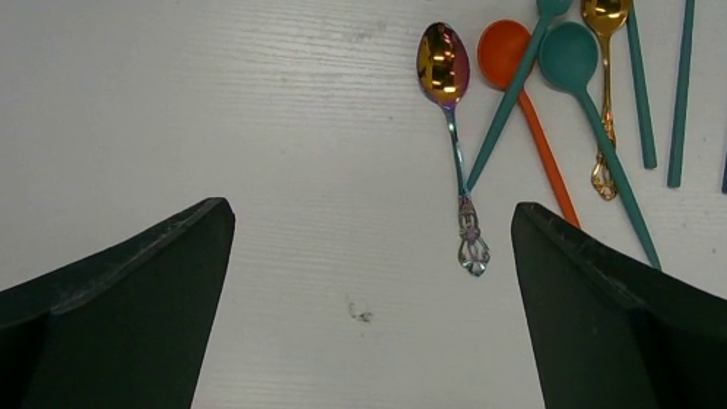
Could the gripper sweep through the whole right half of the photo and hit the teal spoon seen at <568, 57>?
Yes.

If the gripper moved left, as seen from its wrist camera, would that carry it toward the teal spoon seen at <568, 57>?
No.

